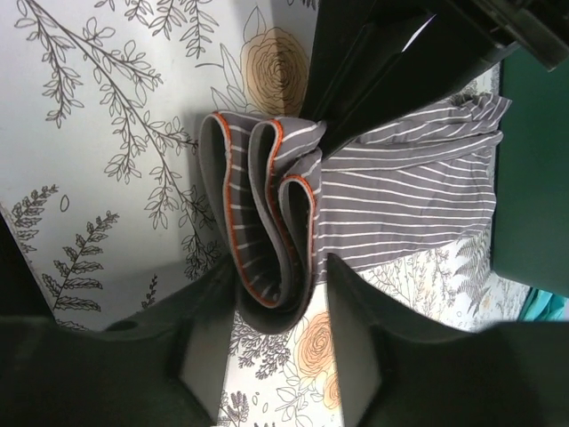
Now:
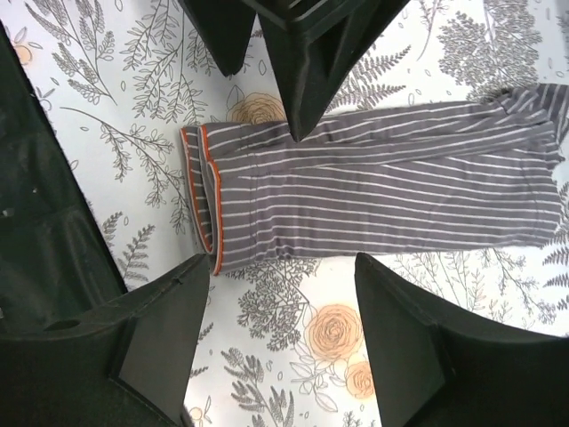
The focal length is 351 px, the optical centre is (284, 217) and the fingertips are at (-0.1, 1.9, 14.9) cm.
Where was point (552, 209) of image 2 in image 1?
[491, 207]
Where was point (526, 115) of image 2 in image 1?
[488, 124]
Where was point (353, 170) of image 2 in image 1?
[374, 176]
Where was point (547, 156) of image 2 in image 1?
[486, 159]
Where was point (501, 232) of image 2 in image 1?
[461, 230]
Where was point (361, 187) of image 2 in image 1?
[380, 194]
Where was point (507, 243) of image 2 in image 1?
[459, 238]
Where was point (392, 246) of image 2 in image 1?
[394, 253]
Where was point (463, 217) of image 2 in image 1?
[440, 218]
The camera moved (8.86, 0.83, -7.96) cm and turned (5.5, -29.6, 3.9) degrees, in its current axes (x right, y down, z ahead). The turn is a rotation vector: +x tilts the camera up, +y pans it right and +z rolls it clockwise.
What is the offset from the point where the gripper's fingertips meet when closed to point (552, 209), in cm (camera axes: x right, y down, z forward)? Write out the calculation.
Same point in image 1: (491, 207)
Lens distortion: small
Corrected for the turn = (491, 207) rotated by (-5.5, 29.6, -3.9) degrees = (894, 213)
Disparity in x = 894 - 552 = 342 px
Pixels from centre = 894 - 284 = 610 px
Depth = (focal length * move right - pixels from centre * move ahead) / disparity = (351 * 8.86 - 610 * (-7.96)) / 342 = (3109.86 - (-4855.6)) / 342 = 7965.46 / 342 = 23.3 cm
Right of the camera: about 18.1 cm
Down from the camera: about -0.5 cm
From the fingertips = (right, down, depth) - fingertips = (18.1, -0.5, 23.3) - (-0.1, 1.9, 14.9) = (18.2, -2.4, 8.4) cm
Would the fingertips close on that exact spot? no
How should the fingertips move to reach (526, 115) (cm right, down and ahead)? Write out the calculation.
Same point in image 1: (488, 124)
Lens distortion: small
Corrected for the turn = (488, 124) rotated by (-5.5, 29.6, -3.9) degrees = (854, 78)
Disparity in x = 854 - 526 = 328 px
Pixels from centre = 854 - 284 = 570 px
Depth = (focal length * move right - pixels from centre * move ahead) / disparity = (351 * 8.86 - 570 * (-7.96)) / 328 = (3109.86 - (-4537.2)) / 328 = 7647.06 / 328 = 23.3 cm
Right of the camera: about 16.3 cm
Down from the camera: about -6.9 cm
From the fingertips = (right, down, depth) - fingertips = (16.3, -6.9, 23.3) - (-0.1, 1.9, 14.9) = (16.4, -8.8, 8.4) cm
Would the fingertips close on that exact spot? no
